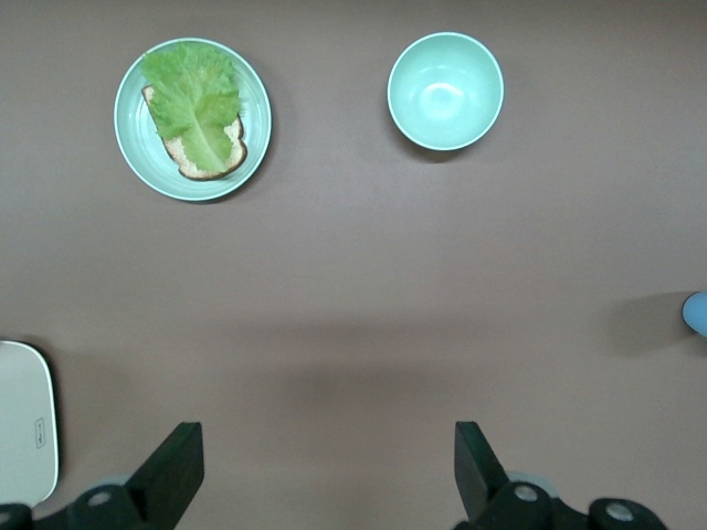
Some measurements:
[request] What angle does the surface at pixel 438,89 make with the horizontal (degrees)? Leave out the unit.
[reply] 10
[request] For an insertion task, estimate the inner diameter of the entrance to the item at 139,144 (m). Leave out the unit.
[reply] 0.185
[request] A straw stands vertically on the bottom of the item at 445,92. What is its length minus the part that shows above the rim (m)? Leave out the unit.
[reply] 0.041
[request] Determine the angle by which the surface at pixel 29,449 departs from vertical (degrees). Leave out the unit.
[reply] 69
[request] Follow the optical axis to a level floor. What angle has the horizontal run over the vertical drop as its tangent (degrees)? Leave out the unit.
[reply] 6
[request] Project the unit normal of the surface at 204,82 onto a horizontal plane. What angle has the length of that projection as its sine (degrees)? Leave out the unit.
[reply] 15
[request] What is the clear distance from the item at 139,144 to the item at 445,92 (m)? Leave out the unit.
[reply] 0.145
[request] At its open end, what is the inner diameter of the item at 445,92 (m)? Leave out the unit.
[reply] 0.122
